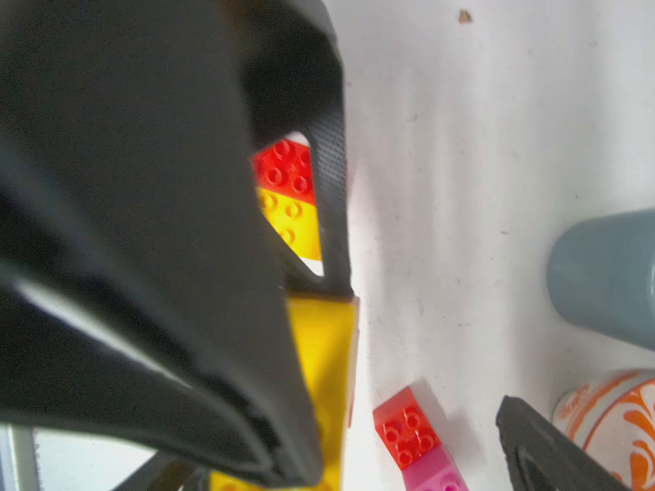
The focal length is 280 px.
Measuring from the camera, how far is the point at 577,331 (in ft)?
0.62

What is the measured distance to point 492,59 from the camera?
19.5 cm

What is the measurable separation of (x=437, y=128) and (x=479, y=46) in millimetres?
64

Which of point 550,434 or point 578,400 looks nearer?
point 550,434

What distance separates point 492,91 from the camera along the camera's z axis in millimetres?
194

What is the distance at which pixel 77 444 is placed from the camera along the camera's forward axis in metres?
0.19

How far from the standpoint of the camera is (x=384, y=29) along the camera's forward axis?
196 millimetres

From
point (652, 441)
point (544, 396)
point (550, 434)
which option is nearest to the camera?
point (550, 434)

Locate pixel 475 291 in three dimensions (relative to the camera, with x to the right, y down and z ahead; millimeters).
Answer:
(107, 31, 191)

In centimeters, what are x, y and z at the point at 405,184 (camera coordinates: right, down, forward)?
(5.6, -4.0, 19.3)

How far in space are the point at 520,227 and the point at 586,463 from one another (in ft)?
0.55

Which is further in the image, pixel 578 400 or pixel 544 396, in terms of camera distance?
pixel 544 396

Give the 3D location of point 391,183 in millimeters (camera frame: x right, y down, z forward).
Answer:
(47, -41, 194)

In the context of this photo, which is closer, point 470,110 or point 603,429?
point 603,429

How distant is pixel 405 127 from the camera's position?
0.19 meters

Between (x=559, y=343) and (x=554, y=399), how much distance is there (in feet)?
0.13

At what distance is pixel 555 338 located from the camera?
0.19 m

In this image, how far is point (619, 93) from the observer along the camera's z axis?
194 mm

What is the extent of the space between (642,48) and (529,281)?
0.18 meters

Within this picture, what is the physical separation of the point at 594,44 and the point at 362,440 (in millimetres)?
318

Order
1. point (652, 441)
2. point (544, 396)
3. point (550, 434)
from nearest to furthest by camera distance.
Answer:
point (550, 434) → point (652, 441) → point (544, 396)

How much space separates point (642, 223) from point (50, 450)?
0.38 meters

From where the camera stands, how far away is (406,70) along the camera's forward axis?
19.5cm
